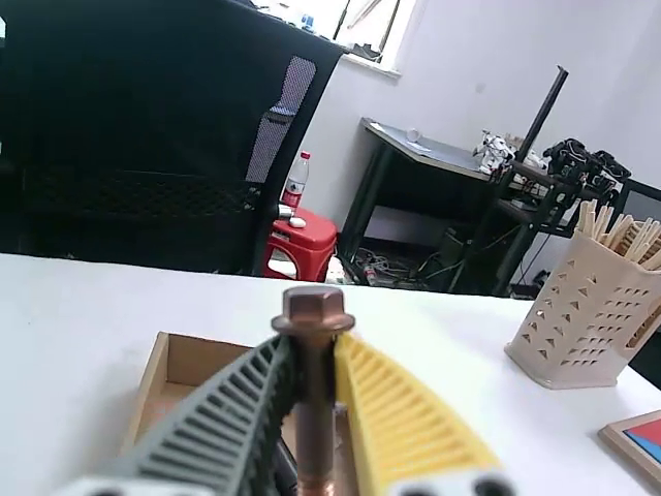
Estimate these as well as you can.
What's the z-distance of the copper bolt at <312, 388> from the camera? Around 0.4 feet
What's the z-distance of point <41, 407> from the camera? Around 1.0 feet
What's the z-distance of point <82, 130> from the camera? Around 2.3 feet
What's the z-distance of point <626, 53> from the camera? Around 8.7 feet
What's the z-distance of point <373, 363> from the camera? Around 0.4 feet
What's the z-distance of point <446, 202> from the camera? Around 8.8 feet
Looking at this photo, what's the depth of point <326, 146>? Around 8.1 feet
